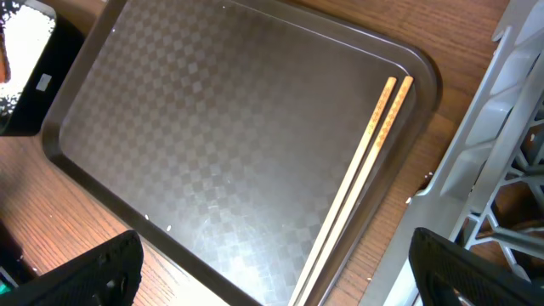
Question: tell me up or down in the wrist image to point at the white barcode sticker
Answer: up

